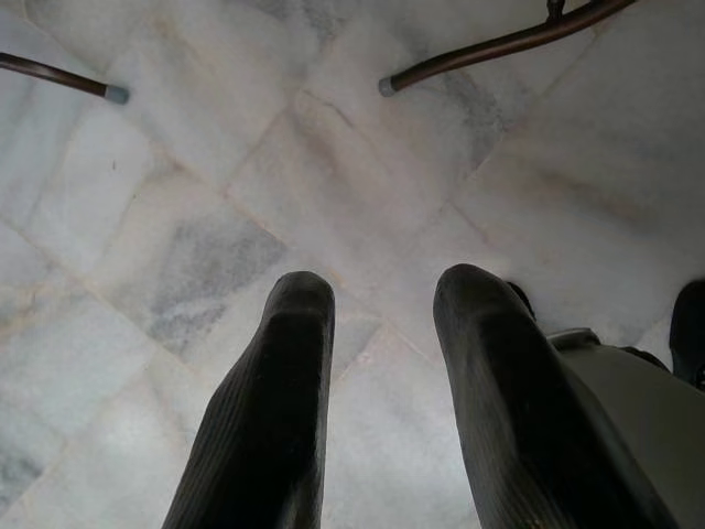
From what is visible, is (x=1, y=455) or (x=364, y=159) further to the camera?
(x=1, y=455)

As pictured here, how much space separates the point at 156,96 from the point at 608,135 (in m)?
0.689

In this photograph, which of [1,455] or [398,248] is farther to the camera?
[1,455]

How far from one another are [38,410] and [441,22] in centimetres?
90.8

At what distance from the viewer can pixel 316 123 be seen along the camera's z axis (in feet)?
2.231

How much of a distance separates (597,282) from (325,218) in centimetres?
40.3

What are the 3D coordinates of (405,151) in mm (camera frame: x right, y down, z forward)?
(75, -164, 663)

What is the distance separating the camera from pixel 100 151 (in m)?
0.735

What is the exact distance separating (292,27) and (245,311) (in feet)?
1.459

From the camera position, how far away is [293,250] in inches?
27.01

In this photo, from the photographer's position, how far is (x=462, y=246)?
65.2cm

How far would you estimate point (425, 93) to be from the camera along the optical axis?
2.154ft

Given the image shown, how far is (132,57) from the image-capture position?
2.378ft

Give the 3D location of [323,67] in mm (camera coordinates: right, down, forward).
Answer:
(-48, -295, 678)

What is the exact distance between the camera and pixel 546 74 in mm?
633

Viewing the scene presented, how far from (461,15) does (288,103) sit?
284 mm

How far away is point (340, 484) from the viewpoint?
67.9cm

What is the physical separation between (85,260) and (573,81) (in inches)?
31.84

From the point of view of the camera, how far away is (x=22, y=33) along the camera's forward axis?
0.756 metres

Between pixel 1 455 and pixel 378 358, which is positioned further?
pixel 1 455

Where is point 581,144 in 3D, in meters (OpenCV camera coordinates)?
(0.320, -0.166, 0.630)
